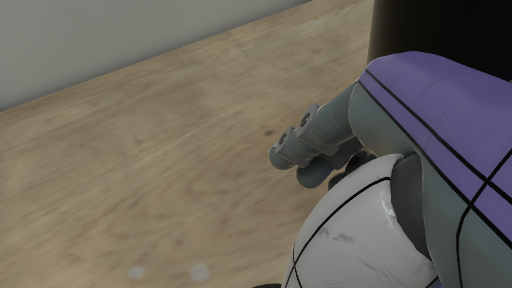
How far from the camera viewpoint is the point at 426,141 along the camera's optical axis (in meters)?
0.086

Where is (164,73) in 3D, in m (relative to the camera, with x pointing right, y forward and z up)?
(-0.107, 0.533, 0.083)

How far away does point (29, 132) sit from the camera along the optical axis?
0.463m

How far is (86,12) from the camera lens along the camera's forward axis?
496mm

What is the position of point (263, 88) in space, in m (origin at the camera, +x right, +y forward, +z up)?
(0.008, 0.497, 0.061)

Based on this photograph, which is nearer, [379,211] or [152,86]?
[379,211]

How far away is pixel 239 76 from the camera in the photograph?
1.701ft

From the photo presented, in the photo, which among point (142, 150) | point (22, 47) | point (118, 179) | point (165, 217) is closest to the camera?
point (165, 217)

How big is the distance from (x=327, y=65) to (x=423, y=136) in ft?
1.472

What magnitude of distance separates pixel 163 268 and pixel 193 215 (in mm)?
52

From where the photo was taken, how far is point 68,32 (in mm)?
497

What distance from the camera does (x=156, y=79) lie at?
0.524 m

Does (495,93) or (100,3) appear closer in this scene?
(495,93)

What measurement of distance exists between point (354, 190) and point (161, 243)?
28.0cm

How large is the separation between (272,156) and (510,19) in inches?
4.89

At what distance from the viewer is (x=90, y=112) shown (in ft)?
1.584

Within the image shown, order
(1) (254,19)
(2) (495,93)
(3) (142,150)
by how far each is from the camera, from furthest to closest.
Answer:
(1) (254,19), (3) (142,150), (2) (495,93)

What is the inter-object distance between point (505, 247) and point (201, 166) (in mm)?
359

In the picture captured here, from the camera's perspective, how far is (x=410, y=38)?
24.5 cm

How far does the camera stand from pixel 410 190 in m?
0.085

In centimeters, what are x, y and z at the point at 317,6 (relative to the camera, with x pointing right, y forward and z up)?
(8.7, 64.4, 19.4)

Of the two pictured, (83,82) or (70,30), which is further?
(83,82)

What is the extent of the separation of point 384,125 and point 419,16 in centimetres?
15.1
